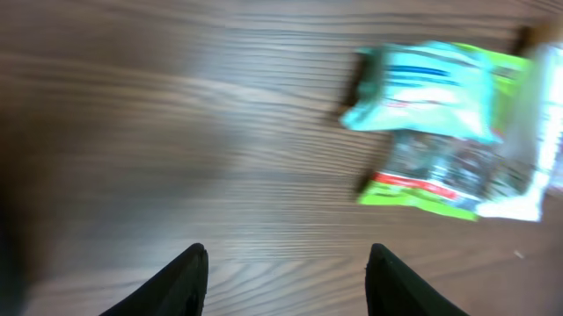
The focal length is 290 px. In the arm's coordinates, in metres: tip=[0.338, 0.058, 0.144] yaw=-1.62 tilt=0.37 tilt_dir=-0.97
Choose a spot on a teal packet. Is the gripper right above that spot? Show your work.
Teal packet: pixel (425, 89)
Going straight down, the gripper lands at: (226, 157)
Error right in the picture ≈ 0.146 m
Error up in the picture ≈ 0.058 m
Picture right, in the arm's axes = (cos(yaw), sin(yaw)) = (cos(-1.62), sin(-1.62)) = (-0.049, -0.999)
Picture up, in the arm's axes = (-sin(yaw), cos(yaw)) = (0.999, -0.049)
Move = error right × picture right + error up × picture up = 0.146 × (-0.049, -0.999) + 0.058 × (0.999, -0.049) = (0.051, -0.149) m
New position = tip + move = (0.338, 0.058) + (0.051, -0.149) = (0.389, -0.091) m
Length of the move = √(0.051² + (-0.149)²) = 0.157 m
Lined up (within 0.02 m)? 0.157 ≥ 0.02, so no
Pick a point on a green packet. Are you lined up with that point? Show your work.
Green packet: pixel (433, 178)
Going straight down, the gripper lands at: (226, 157)
Error right in the picture ≈ 0.193 m
Error up in the picture ≈ -0.025 m
Picture right, in the arm's axes = (cos(yaw), sin(yaw)) = (cos(-1.62), sin(-1.62)) = (-0.049, -0.999)
Picture up, in the arm's axes = (-sin(yaw), cos(yaw)) = (0.999, -0.049)
Move = error right × picture right + error up × picture up = 0.193 × (-0.049, -0.999) + (-0.025) × (0.999, -0.049) = (-0.034, -0.192) m
New position = tip + move = (0.338, 0.058) + (-0.034, -0.192) = (0.304, -0.134) m
Length of the move = √((-0.034)² + (-0.192)²) = 0.195 m
Lined up (within 0.02 m)? 0.195 ≥ 0.02, so no
